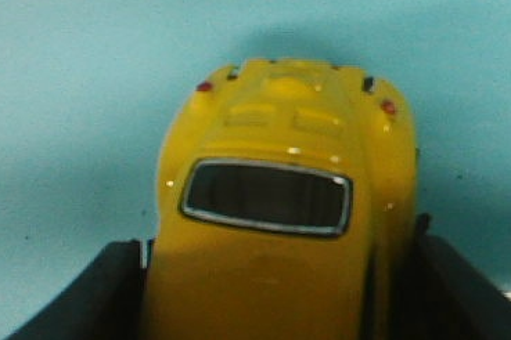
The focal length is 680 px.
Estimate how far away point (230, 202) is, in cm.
10.3
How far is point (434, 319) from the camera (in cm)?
10.1
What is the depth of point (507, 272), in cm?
16.5
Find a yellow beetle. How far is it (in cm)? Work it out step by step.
Location: (288, 163)
Endpoints: (151, 267), (389, 290)
Span in pixels = √((389 - 151)² + (290 - 267)²) = 239 px
Actual span ≈ 3.9 cm
Distance from the camera = focal length × actual span / span in pixels = 680 × 3.9 / 239 = 11.1 cm
